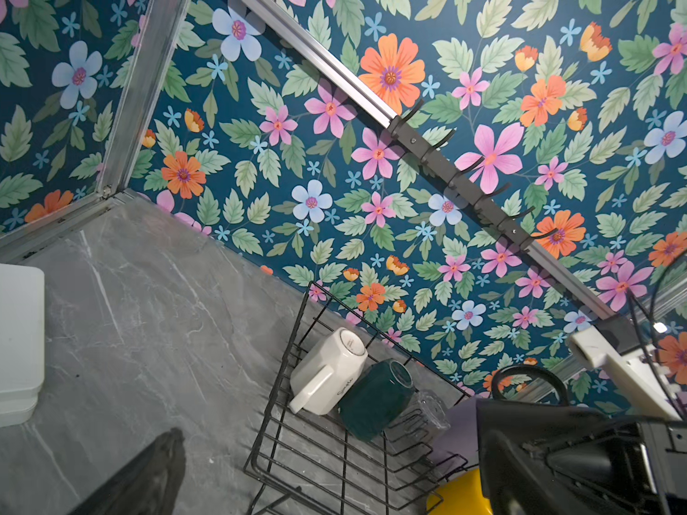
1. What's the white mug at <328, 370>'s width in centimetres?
Probably around 7.6 cm.
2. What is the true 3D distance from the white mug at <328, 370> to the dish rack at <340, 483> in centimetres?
15.8 cm
